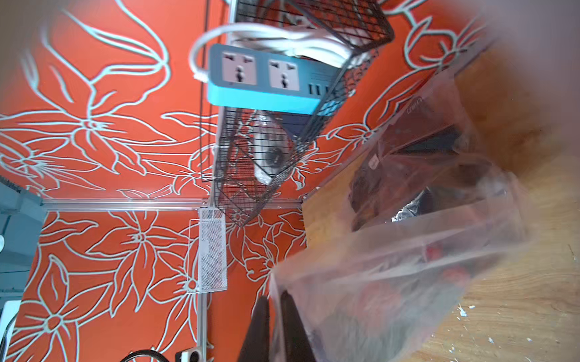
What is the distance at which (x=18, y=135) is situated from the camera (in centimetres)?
44.2

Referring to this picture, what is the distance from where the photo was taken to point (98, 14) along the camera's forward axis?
286mm

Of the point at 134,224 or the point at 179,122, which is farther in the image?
the point at 134,224

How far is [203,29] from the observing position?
0.32 m

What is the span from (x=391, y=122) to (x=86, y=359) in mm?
1051

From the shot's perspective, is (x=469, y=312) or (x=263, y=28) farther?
(x=469, y=312)

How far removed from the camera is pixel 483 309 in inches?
15.00

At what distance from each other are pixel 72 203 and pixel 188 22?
806 millimetres

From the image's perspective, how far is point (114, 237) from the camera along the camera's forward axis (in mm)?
763

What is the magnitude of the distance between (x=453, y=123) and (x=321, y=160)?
0.37 m

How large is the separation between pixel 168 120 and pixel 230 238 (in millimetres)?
555

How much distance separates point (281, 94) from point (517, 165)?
1.170 ft

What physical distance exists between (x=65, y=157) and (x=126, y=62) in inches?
14.57

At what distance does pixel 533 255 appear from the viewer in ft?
1.08

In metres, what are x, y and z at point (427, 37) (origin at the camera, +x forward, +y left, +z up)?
(0.392, -0.228, 0.225)

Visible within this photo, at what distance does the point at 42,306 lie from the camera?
0.63m

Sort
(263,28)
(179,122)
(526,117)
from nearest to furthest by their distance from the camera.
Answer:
(263,28) → (526,117) → (179,122)

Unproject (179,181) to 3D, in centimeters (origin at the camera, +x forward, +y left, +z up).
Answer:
(71.9, 36.7, 0.0)

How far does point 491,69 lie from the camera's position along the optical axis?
0.38 meters

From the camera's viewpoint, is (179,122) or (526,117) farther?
(179,122)

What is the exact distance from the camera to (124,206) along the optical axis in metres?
0.80

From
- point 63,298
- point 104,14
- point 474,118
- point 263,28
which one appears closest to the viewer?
point 263,28

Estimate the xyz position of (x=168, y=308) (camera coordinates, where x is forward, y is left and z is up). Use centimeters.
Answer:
(74.5, 41.9, -40.6)
